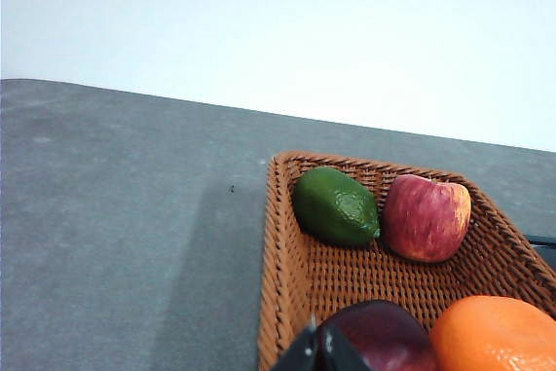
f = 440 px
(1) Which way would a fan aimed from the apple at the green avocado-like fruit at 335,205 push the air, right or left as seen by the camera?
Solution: left
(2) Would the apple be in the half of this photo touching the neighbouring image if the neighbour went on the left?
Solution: no
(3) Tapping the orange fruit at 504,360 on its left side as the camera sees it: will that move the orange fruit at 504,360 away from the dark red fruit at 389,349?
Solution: yes
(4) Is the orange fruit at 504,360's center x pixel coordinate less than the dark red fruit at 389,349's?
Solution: no
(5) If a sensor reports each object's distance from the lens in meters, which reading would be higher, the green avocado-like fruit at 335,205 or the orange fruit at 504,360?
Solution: the green avocado-like fruit
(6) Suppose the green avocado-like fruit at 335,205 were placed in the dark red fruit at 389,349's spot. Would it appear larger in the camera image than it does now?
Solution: yes
